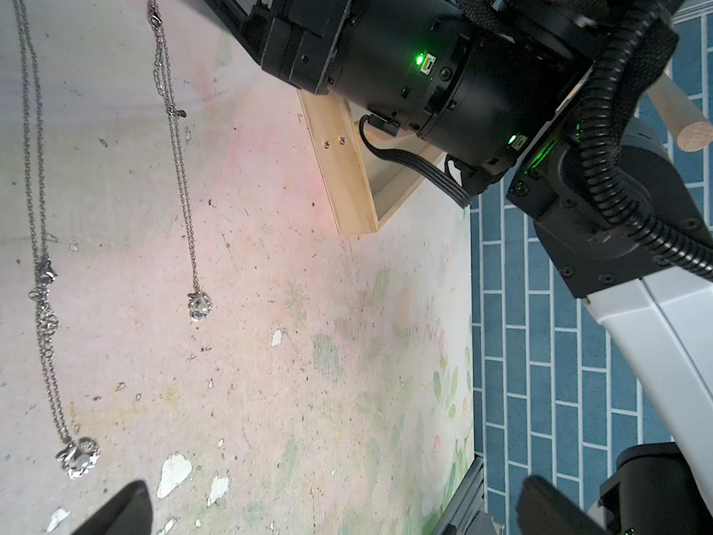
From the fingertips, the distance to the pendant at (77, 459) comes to 136 millimeters.
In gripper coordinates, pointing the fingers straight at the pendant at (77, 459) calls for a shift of 113 millimeters left and 56 millimeters down.
